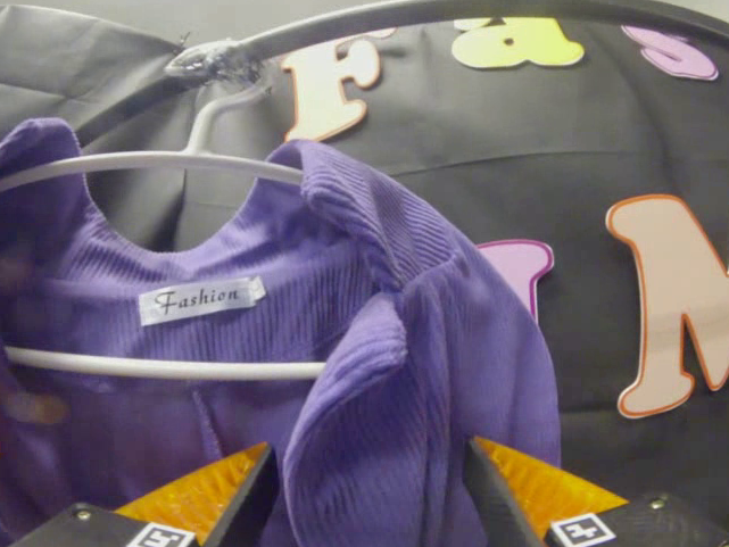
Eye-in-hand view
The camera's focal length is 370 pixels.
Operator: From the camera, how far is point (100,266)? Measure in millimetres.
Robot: Approximately 139 millimetres.
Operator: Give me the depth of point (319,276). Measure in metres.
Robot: Approximately 0.154 metres.
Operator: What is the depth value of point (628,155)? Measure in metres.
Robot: Approximately 0.373 metres.
